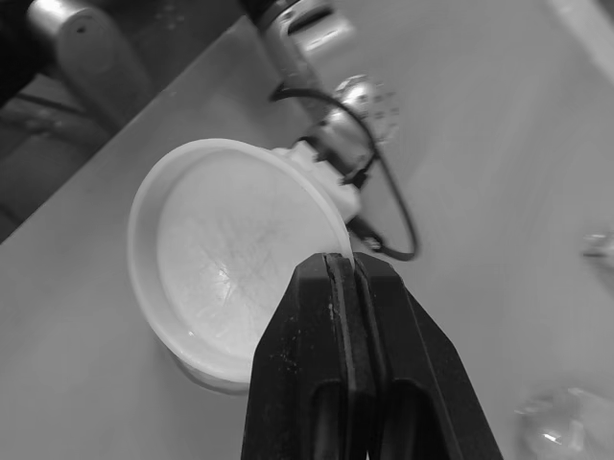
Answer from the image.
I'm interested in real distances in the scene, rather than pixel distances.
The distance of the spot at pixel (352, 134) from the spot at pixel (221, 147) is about 166 mm.
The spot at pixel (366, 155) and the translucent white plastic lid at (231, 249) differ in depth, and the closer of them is the translucent white plastic lid at (231, 249).
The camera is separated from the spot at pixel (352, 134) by 256 mm.
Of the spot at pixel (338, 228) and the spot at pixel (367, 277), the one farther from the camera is the spot at pixel (338, 228).
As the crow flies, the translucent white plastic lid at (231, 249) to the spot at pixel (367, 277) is 57 mm.
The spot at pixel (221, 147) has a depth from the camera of 105 mm.
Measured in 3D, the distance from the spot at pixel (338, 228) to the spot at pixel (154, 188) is 61 mm.
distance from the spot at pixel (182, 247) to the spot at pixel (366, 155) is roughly 173 mm
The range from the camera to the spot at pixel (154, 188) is 118 mm.
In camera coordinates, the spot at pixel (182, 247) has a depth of 122 mm.
